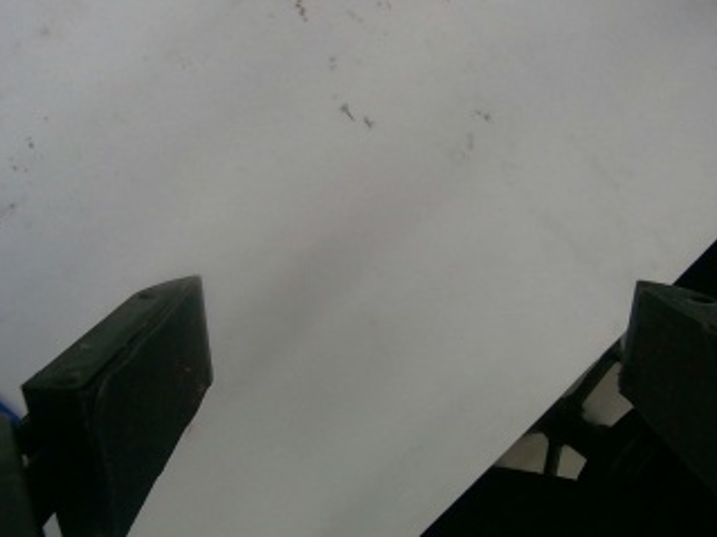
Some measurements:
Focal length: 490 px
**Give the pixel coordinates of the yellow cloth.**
No yellow cloth visible.

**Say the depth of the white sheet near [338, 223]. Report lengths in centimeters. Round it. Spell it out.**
Twenty-four centimetres.

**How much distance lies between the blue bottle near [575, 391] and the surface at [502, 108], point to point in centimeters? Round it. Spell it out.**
Not in this picture.

